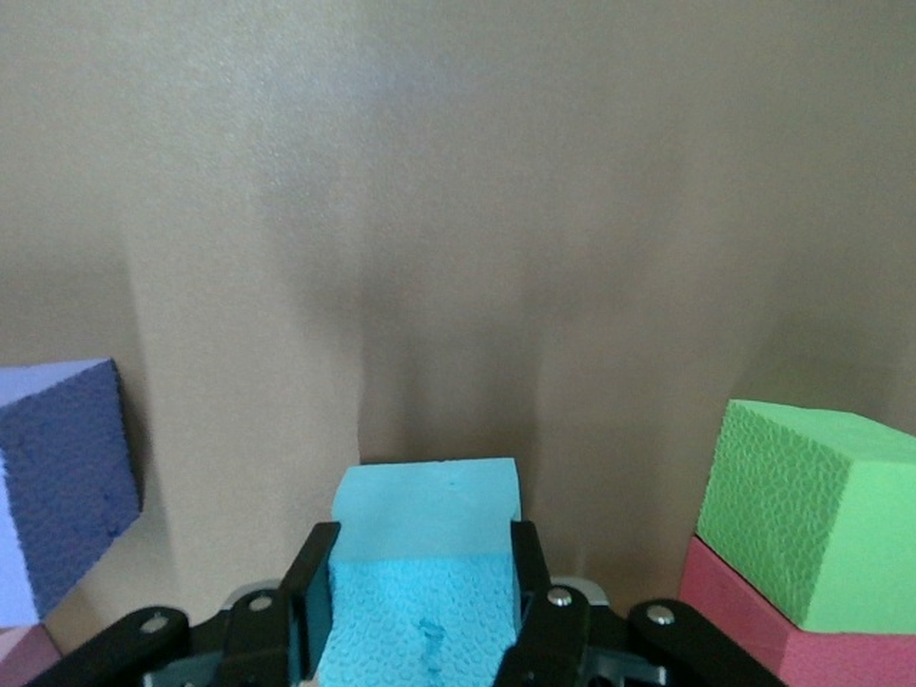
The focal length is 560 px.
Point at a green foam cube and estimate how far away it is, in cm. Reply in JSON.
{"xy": [809, 504], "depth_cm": 17.8}
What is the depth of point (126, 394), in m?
0.19
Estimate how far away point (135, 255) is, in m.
0.18
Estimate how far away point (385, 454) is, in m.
0.21
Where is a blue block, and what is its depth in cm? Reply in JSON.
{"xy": [67, 487], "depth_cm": 16.0}
